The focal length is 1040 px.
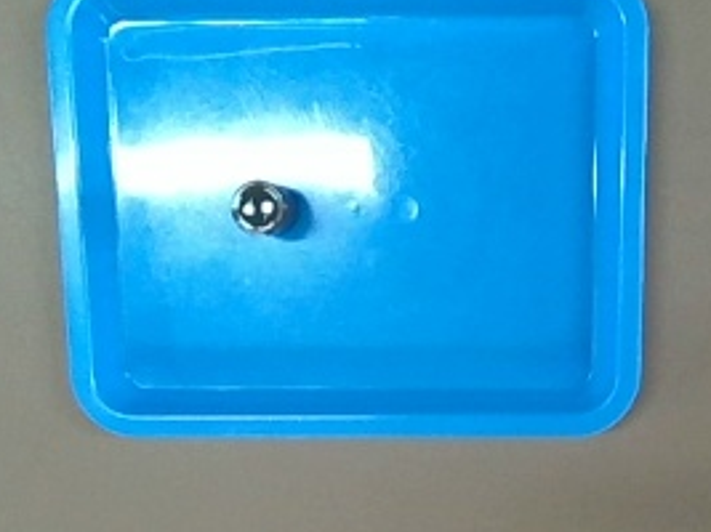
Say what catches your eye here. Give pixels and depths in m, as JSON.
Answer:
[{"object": "blue tray", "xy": [131, 371], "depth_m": 0.645}]

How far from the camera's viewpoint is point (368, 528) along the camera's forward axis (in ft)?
2.082

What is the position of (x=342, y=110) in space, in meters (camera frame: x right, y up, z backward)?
(-0.006, 0.088, -0.627)

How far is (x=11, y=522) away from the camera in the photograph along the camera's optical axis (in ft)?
2.167

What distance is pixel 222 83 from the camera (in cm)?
63.4

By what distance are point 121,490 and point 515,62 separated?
353 millimetres

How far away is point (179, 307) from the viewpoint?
25.26 inches

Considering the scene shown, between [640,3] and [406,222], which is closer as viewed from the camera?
[640,3]

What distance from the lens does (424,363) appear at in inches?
24.68

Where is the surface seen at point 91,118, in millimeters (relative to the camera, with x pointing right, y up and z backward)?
(-148, 81, -630)

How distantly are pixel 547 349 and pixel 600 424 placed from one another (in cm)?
5.7

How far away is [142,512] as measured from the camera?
2.135 feet

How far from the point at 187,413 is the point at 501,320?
0.195m

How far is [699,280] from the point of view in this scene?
0.606m

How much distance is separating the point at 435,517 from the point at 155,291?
218 millimetres

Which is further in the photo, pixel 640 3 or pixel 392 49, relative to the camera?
pixel 392 49

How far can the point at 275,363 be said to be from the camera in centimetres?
63.7
